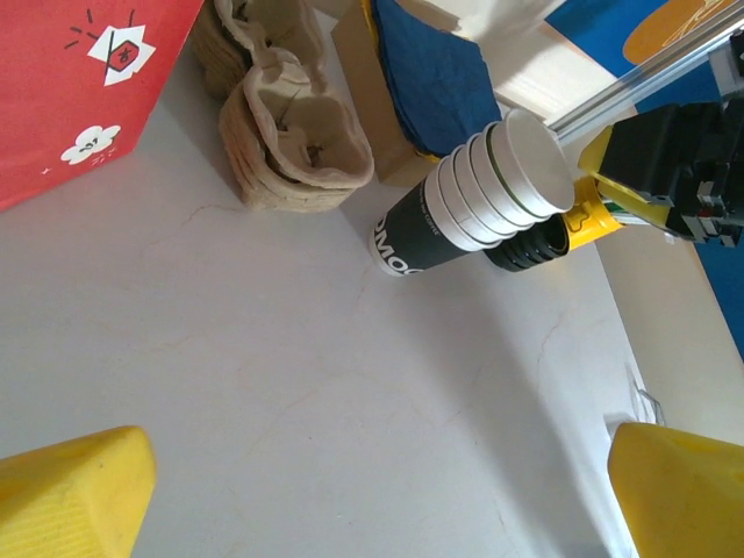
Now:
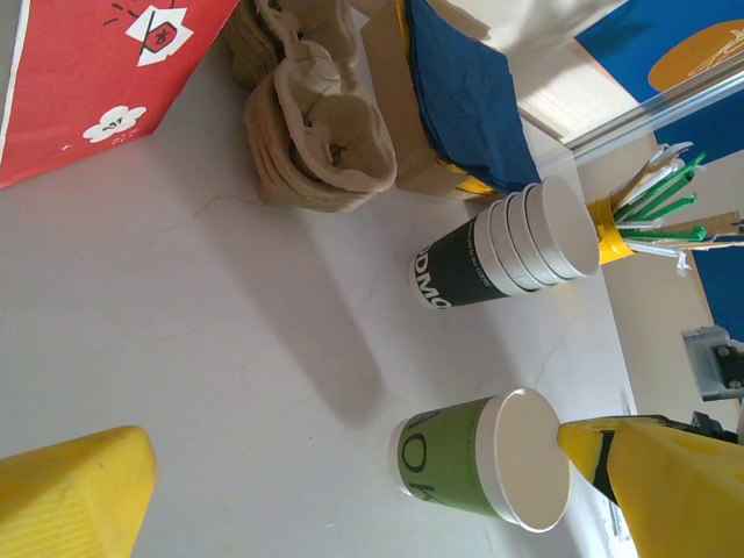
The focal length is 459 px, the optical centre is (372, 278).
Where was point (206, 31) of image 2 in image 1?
[168, 46]
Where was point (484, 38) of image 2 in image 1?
[454, 29]
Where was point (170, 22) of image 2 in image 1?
[130, 40]
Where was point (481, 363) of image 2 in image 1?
[480, 348]
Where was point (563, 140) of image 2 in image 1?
[546, 122]
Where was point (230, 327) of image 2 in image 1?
[224, 332]
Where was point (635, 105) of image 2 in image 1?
[613, 80]
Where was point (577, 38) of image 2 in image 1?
[547, 20]
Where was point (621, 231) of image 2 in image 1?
[607, 206]
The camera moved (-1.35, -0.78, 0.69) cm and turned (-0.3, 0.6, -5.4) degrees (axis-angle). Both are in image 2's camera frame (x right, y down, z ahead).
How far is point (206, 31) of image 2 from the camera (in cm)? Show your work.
Match in image 1: (168, 46)
Lens distortion: small
With the camera's turn undone = (168, 46) rotated by (0.3, -0.6, 5.4) degrees = (185, 23)
Shift in x = 185 − 206 = -21 px
Pixels from centre = 185 − 372 = -187 px
Depth = (focal length × move right − pixels from centre × move ahead) ÷ shift = (459 × (-1.35) − (-187) × 0.69) ÷ (-21) = (-619.65 − (-129.03)) ÷ (-21) = -490.62 ÷ (-21) = 23.4 cm
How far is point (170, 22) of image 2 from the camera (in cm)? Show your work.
Match in image 1: (130, 40)
Lens distortion: small
With the camera's turn undone = (130, 40) rotated by (0.3, -0.6, 5.4) degrees = (147, 14)
Shift in x = 147 − 170 = -23 px
Pixels from centre = 147 − 372 = -225 px
Depth = (focal length × move right − pixels from centre × move ahead) ÷ shift = (459 × (-1.35) − (-225) × 0.69) ÷ (-23) = (-619.65 − (-155.25)) ÷ (-23) = -464.4 ÷ (-23) = 20.2 cm
